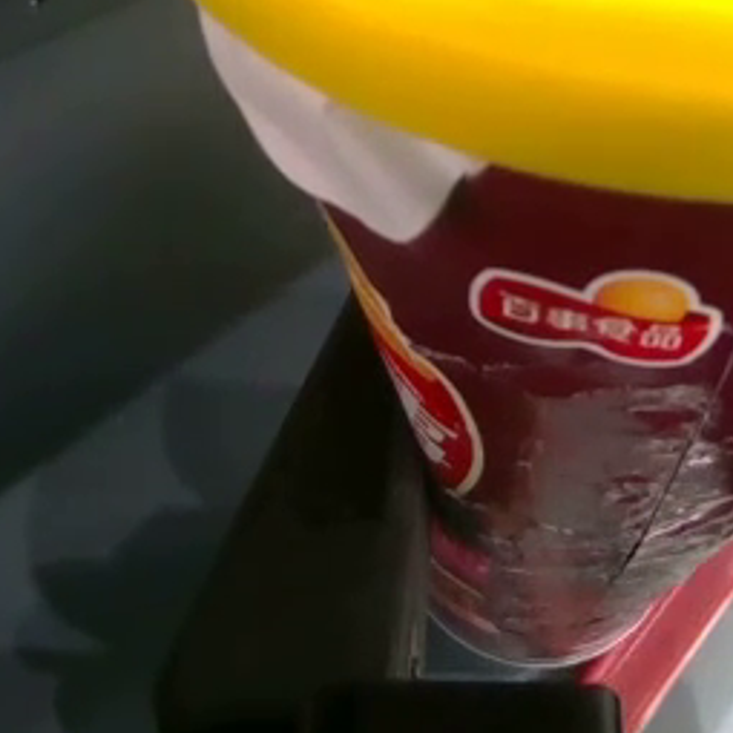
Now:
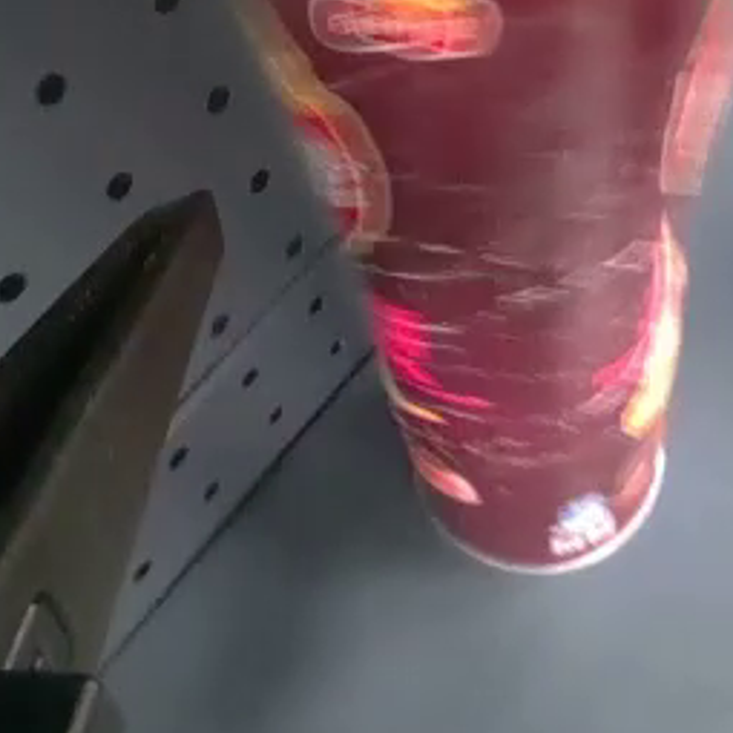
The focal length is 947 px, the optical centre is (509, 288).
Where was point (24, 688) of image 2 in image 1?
on the gripper
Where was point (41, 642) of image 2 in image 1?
on the gripper
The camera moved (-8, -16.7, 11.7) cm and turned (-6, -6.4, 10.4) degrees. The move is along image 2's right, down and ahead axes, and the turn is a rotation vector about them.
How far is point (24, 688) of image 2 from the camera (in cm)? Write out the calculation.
Same point in image 1: it moves with the camera, so can't triangulate
Estimated depth ≈ 6.4 cm
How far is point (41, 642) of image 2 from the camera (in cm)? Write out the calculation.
Same point in image 1: it moves with the camera, so can't triangulate
Estimated depth ≈ 7.9 cm
